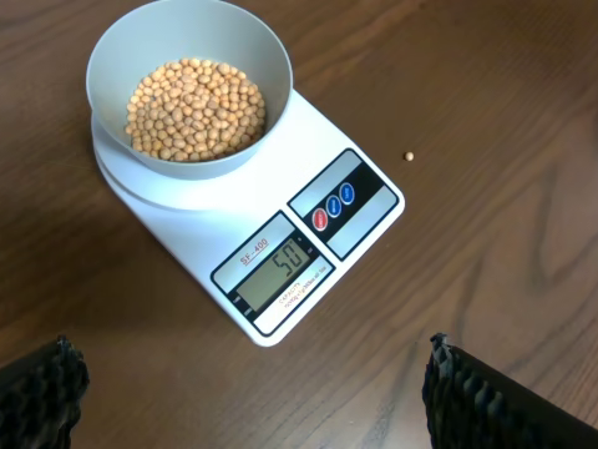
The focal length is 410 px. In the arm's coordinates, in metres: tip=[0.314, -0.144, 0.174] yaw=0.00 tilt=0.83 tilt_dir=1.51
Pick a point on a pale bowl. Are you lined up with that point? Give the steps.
Pale bowl: pixel (117, 62)
Spot straight below the gripper: (237, 376)
Gap right in the picture ≈ -0.083 m
Gap up in the picture ≈ 0.182 m
Picture right, in the arm's axes = (cos(yaw), sin(yaw)) = (cos(0.00), sin(0.00)) = (1.000, 0.000)
Picture up, in the arm's axes = (-sin(yaw), cos(yaw)) = (0.000, 1.000)
Move = gap right × picture right + gap up × picture up = -0.083 × (1.000, 0.000) + 0.182 × (0.000, 1.000) = (-0.083, 0.182) m
New position = tip + move = (0.314, -0.144) + (-0.083, 0.182) = (0.231, 0.038) m
Length of the move = √((-0.083)² + 0.182²) = 0.200 m
Lined up (within 0.02 m)? 0.200 ≥ 0.02, so no
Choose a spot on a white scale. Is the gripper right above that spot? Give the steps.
White scale: pixel (183, 215)
Spot straight below the gripper: (237, 376)
Gap right in the picture ≈ -0.040 m
Gap up in the picture ≈ 0.101 m
Picture right, in the arm's axes = (cos(yaw), sin(yaw)) = (cos(0.00), sin(0.00)) = (1.000, 0.000)
Picture up, in the arm's axes = (-sin(yaw), cos(yaw)) = (0.000, 1.000)
Move = gap right × picture right + gap up × picture up = -0.040 × (1.000, 0.000) + 0.101 × (0.000, 1.000) = (-0.040, 0.101) m
New position = tip + move = (0.314, -0.144) + (-0.040, 0.101) = (0.274, -0.043) m
Length of the move = √((-0.040)² + 0.101²) = 0.109 m
Lined up (within 0.02 m)? 0.109 ≥ 0.02, so no
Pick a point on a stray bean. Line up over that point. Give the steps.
Stray bean: pixel (409, 157)
Spot straight below the gripper: (237, 376)
Gap right in the picture ≈ 0.133 m
Gap up in the picture ≈ 0.166 m
Picture right, in the arm's axes = (cos(yaw), sin(yaw)) = (cos(0.00), sin(0.00)) = (1.000, 0.000)
Picture up, in the arm's axes = (-sin(yaw), cos(yaw)) = (0.000, 1.000)
Move = gap right × picture right + gap up × picture up = 0.133 × (1.000, 0.000) + 0.166 × (0.000, 1.000) = (0.133, 0.166) m
New position = tip + move = (0.314, -0.144) + (0.133, 0.166) = (0.447, 0.022) m
Length of the move = √(0.133² + 0.166²) = 0.213 m
Lined up before the move (within 0.02 m)? 0.213 ≥ 0.02, so no
